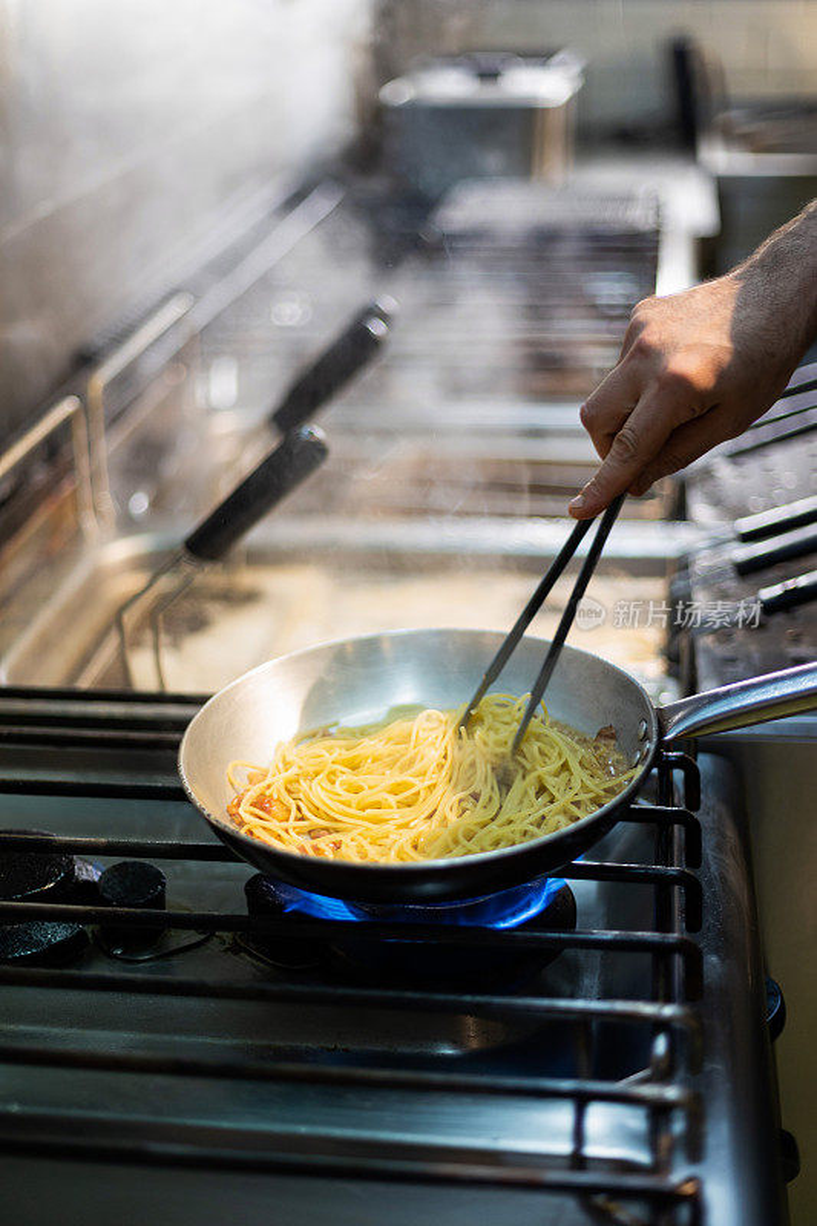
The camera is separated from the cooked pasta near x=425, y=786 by 99.5 cm.
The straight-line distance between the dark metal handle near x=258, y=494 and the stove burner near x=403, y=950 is 37.2 cm.
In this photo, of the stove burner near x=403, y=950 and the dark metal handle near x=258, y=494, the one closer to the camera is the stove burner.
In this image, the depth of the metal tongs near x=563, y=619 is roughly 98.5 cm.
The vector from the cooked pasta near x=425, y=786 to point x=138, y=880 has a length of 17.2 cm.
